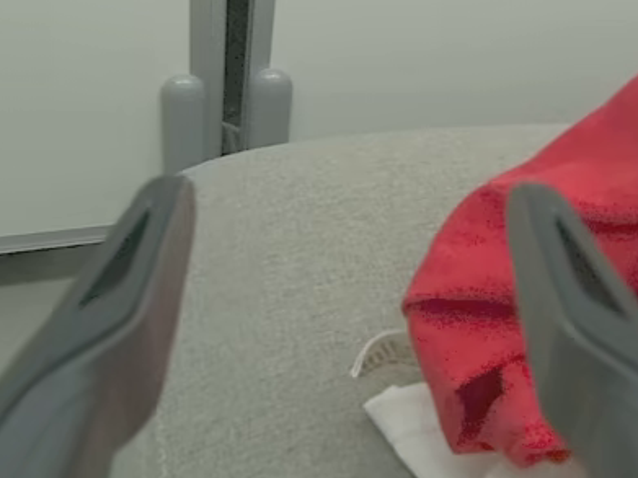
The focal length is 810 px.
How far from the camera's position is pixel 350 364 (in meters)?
0.307

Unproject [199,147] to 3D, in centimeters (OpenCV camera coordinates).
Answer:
(-11.0, -8.6, 74.3)

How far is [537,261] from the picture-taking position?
0.094m

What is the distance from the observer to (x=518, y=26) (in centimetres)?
75.1

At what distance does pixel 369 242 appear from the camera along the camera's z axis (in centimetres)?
36.2

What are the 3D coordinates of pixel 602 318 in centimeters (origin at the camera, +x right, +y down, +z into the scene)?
(3.0, 0.8, 8.3)

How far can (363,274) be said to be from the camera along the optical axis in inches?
13.55

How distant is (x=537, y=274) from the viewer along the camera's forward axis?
9.3 cm

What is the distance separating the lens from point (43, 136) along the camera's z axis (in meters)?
0.700

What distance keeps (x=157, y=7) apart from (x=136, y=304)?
607 millimetres

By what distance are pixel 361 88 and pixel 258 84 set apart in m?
0.103

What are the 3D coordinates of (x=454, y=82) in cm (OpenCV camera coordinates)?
(13.4, -15.6, 77.8)

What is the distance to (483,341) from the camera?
21.0cm

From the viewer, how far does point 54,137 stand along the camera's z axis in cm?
70.5
